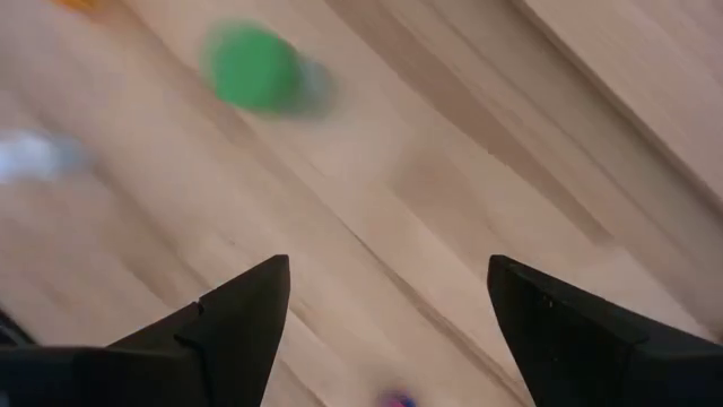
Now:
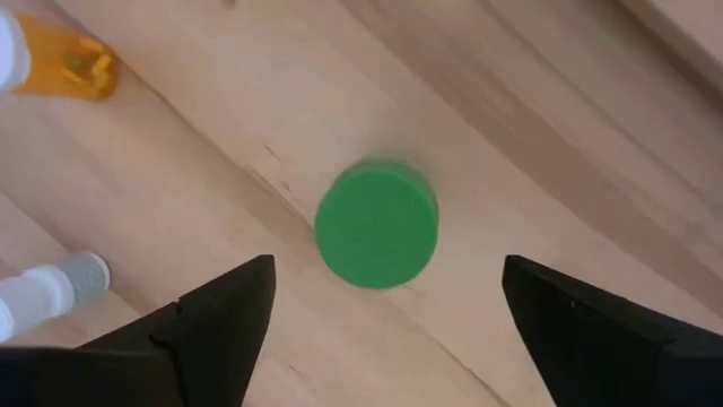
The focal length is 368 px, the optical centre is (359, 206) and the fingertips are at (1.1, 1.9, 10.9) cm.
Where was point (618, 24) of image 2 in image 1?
out of view
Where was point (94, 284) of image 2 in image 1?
[75, 164]
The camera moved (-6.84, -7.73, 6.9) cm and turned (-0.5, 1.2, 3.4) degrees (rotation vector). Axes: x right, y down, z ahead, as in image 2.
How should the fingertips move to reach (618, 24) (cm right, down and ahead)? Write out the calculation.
Same point in image 1: out of view, so can't triangulate
Depth ≈ 18.9 cm
Right of the camera ≈ 13.5 cm
Down from the camera ≈ -9.5 cm
Offset = (right, down, depth) - fingertips = (13.5, -9.5, 18.9) - (1.1, 1.9, 10.9) = (12.4, -11.4, 8.0) cm
Between the fingers? no
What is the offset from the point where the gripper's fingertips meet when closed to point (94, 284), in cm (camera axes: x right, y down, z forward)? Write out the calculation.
Same point in image 1: (75, 164)
Lens distortion: small
With the camera's turn undone = (75, 164) rotated by (0.5, -1.2, -3.4) degrees = (60, 177)
Disparity in y = 177 - 284 = -107 px
Pixels from centre = 177 - 206 = -29 px
Depth = (focal length * move down - pixels from centre * move ahead) / disparity = (368 * (-7.73) - (-29) * 6.9) / (-107) = (-2844.64 - (-200.1)) / (-107) = -2644.54 / (-107) = 24.7 cm
Right of the camera ≈ -18.1 cm
Down from the camera ≈ 5.3 cm
Offset = (right, down, depth) - fingertips = (-18.1, 5.3, 24.7) - (1.1, 1.9, 10.9) = (-19.2, 3.4, 13.8) cm
Between the fingers? no
